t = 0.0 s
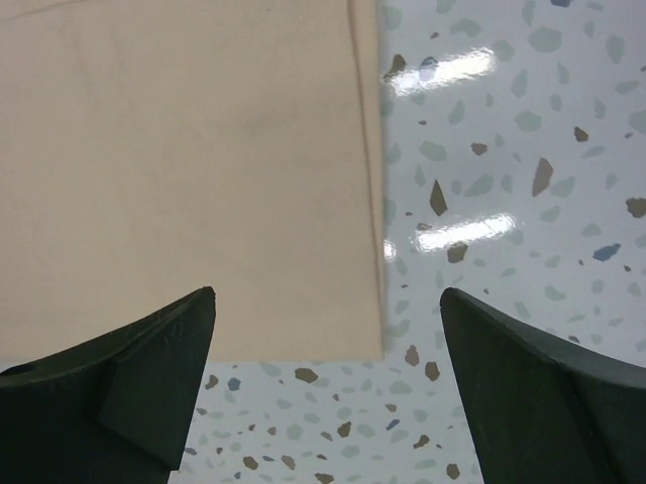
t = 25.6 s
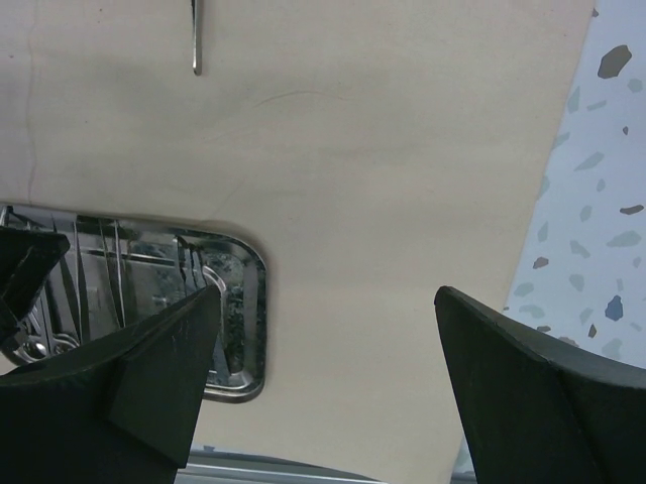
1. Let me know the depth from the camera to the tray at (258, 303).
The depth is 312 mm.
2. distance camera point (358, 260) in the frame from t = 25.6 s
It's roughly 294 mm from the lens.
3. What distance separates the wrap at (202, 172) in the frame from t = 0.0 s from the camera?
It's 306 mm away.
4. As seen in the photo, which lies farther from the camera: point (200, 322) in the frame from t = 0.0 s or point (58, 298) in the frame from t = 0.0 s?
Point (58, 298) in the frame from t = 0.0 s is farther.
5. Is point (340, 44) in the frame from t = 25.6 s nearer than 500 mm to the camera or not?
Yes.
